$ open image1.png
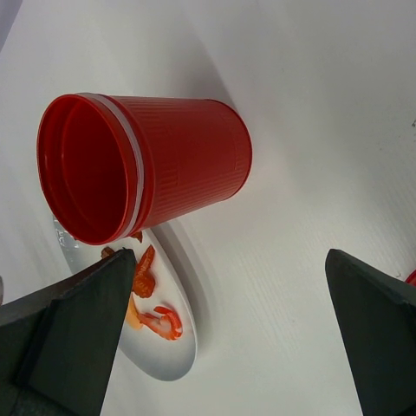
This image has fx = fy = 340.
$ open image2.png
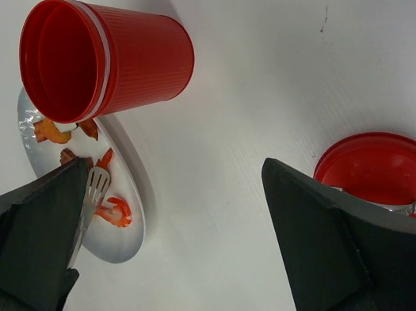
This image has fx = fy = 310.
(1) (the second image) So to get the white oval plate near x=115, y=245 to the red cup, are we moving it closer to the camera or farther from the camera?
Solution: closer
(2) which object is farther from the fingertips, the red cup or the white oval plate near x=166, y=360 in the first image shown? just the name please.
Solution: the white oval plate
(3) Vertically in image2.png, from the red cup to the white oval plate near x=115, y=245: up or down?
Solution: down
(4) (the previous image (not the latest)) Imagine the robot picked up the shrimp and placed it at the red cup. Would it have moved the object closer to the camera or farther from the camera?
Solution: closer
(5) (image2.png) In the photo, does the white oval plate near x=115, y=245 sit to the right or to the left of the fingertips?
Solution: left
